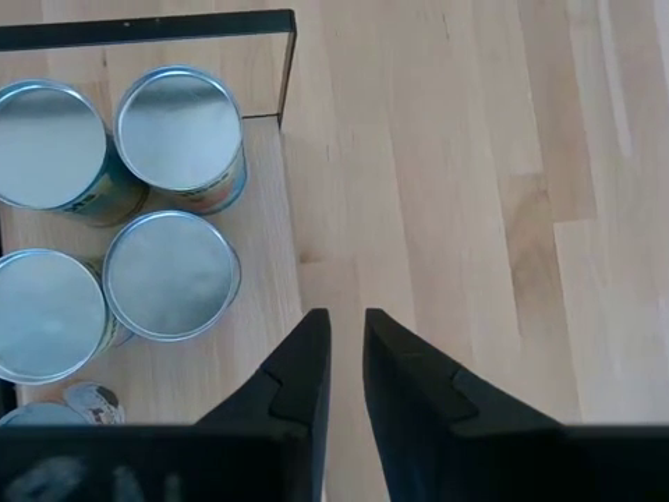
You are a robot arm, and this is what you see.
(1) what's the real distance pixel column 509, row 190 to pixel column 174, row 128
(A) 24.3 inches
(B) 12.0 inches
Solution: (B)
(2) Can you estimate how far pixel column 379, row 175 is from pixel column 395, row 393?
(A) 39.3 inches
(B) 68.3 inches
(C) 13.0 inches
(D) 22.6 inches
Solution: (C)
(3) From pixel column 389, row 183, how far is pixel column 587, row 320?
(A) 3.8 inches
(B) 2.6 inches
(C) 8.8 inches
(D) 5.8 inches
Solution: (C)
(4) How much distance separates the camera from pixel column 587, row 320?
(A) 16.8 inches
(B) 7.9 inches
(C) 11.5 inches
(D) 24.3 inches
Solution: (A)
